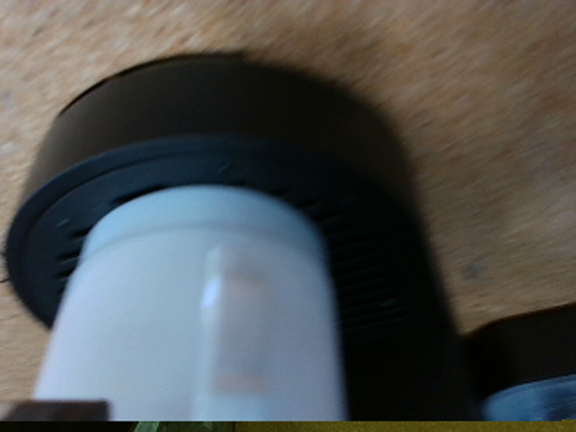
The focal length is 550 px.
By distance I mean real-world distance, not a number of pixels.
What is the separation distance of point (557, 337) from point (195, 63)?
0.621 ft

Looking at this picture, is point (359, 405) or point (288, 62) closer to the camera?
point (288, 62)

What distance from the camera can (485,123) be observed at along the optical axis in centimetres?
15.6

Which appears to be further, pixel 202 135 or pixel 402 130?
pixel 402 130

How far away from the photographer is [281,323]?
11.6 centimetres

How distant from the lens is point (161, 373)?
4.05 inches

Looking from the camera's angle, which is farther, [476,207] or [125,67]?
[476,207]

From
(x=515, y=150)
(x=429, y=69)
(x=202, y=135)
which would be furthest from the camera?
(x=515, y=150)

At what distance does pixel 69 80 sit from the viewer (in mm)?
138

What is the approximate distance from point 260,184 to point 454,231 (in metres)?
0.09

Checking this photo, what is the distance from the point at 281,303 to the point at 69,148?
60 millimetres

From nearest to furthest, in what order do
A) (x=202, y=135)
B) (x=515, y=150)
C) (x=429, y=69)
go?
(x=202, y=135) < (x=429, y=69) < (x=515, y=150)

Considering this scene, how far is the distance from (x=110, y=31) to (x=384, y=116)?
72 mm

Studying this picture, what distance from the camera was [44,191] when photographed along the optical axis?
12.6cm

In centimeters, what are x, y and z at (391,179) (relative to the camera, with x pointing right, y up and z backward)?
(2.3, 0.9, -13.4)

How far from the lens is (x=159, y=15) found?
126 mm

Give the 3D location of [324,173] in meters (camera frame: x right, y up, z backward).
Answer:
(0.006, 0.009, -0.126)

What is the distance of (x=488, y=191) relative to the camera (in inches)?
7.03

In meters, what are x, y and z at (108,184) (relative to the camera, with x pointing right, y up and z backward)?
(-0.043, 0.007, -0.125)

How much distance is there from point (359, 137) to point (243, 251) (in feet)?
0.13

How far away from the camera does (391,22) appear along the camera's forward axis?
130 millimetres

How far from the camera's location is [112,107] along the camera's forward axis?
12.9cm

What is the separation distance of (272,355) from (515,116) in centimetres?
9.7
